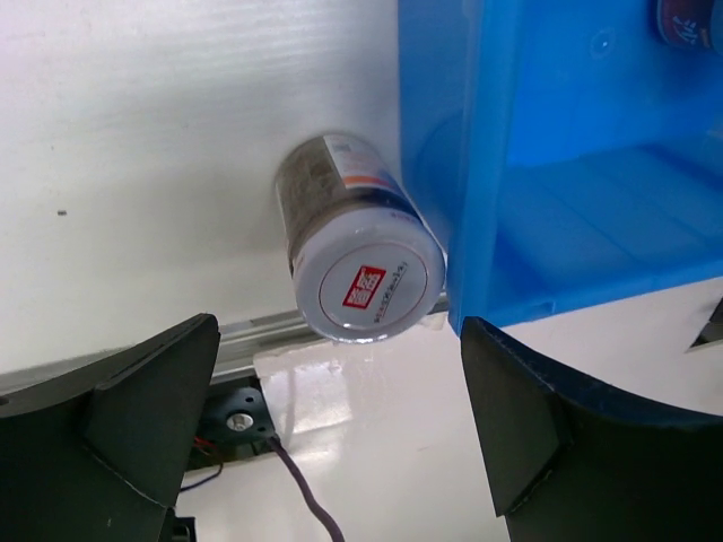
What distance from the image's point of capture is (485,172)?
137mm

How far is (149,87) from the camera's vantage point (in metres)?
0.201

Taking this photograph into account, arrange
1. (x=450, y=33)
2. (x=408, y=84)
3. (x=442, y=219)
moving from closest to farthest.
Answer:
(x=450, y=33) → (x=442, y=219) → (x=408, y=84)

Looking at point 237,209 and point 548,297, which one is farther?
point 237,209

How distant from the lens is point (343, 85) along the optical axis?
0.220 metres

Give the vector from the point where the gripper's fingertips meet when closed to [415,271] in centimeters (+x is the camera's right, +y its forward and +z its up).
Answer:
(3.0, 2.7, 1.8)

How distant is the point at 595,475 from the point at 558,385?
0.022 meters

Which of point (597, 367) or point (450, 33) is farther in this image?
point (597, 367)

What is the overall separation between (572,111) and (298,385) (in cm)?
26.1

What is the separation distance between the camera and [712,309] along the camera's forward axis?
40.2 centimetres

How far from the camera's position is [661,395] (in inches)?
19.07

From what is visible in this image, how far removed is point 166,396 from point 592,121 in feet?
0.885

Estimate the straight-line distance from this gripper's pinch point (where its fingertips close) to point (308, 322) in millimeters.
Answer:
34

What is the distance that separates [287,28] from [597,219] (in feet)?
0.577

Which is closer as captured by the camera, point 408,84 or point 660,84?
point 408,84

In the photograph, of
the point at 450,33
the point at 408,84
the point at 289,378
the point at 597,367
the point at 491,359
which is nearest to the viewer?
the point at 491,359

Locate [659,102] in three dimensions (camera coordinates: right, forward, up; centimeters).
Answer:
(18.3, 26.2, 10.4)

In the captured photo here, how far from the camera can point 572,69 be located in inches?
9.39

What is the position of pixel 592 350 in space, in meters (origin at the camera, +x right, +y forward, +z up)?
(0.216, 0.398, -0.068)

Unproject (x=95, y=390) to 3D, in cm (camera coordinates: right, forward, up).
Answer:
(-4.9, 8.3, -2.2)

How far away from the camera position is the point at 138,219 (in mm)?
238

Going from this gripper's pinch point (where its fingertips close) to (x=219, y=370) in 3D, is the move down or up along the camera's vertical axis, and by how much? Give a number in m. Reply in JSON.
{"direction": "down", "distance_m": 0.053}

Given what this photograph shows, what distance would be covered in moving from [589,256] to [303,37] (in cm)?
16.4

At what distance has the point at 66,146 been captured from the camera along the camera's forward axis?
20.8 centimetres

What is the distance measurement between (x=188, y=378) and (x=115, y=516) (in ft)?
0.136

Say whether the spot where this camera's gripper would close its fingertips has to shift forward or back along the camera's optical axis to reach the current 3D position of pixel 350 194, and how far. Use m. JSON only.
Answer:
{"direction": "forward", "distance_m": 0.029}

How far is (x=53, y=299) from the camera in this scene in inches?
10.06
